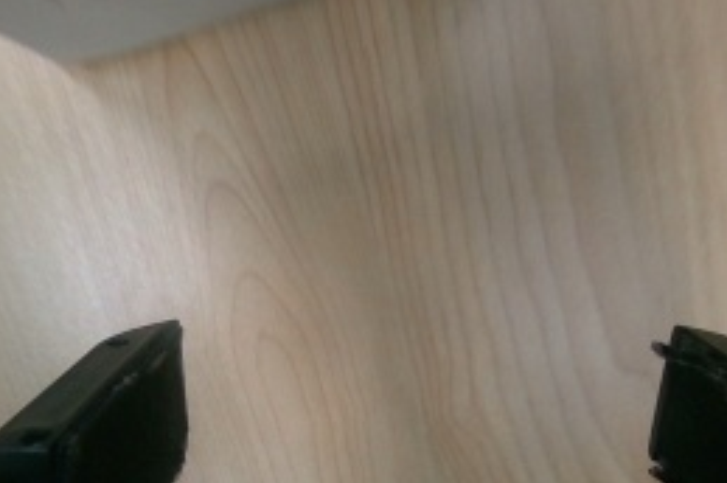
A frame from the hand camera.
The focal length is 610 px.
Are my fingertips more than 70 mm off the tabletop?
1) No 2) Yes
2)
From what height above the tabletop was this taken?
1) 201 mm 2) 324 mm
1)
